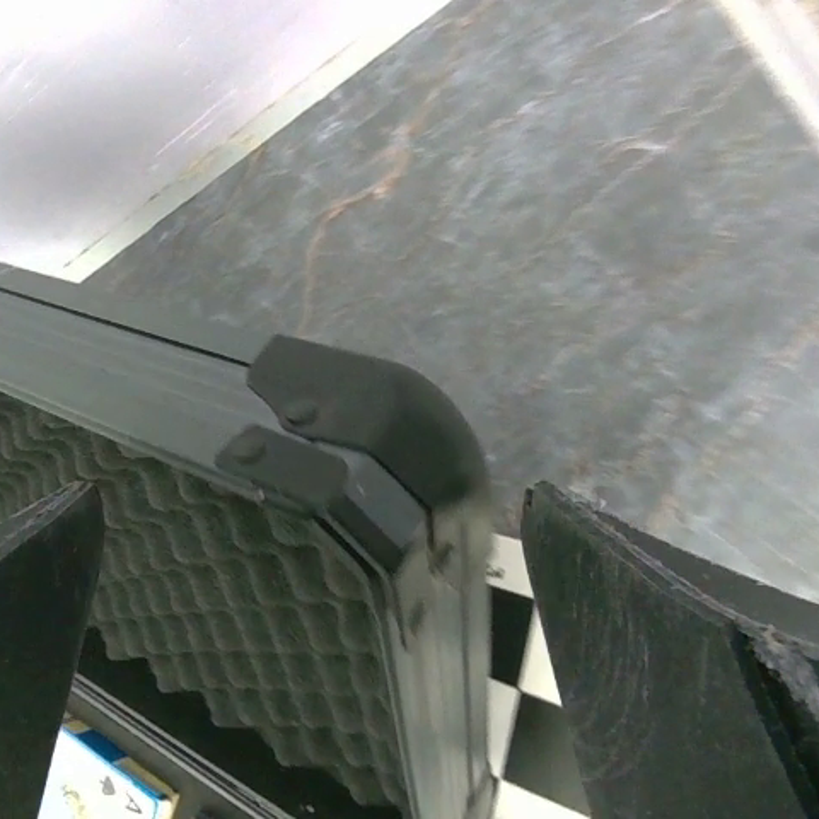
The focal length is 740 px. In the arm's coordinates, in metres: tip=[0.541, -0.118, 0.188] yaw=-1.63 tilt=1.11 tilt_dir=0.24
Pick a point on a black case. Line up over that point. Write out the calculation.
Black case: at (278, 435)
Spot straight below the gripper: (311, 494)
Error right in the picture ≈ 0.002 m
Error up in the picture ≈ 0.010 m
Picture right, in the arm's axes = (cos(yaw), sin(yaw)) = (cos(-1.63), sin(-1.63)) = (-0.059, -0.998)
Picture up, in the arm's axes = (-sin(yaw), cos(yaw)) = (0.998, -0.059)
Move = error right × picture right + error up × picture up = 0.002 × (-0.059, -0.998) + 0.010 × (0.998, -0.059) = (0.010, -0.003) m
New position = tip + move = (0.541, -0.118) + (0.010, -0.003) = (0.551, -0.121) m
Distance to move = √(0.010² + (-0.003)²) = 0.010 m
Lined up before the move (within 0.02 m)? 0.010 < 0.02, so yes
